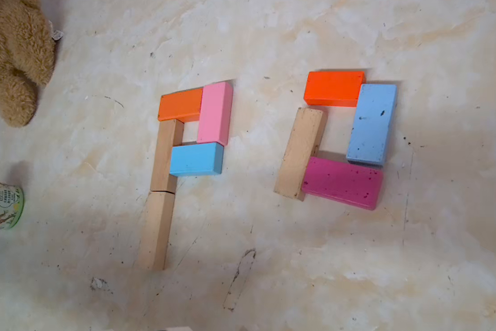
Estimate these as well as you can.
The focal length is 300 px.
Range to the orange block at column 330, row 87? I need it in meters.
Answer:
0.265
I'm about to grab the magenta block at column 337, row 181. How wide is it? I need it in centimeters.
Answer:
3.0
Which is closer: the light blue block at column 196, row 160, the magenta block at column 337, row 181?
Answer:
magenta block
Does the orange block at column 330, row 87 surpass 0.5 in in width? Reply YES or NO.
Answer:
YES
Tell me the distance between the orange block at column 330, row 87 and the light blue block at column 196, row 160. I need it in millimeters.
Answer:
148
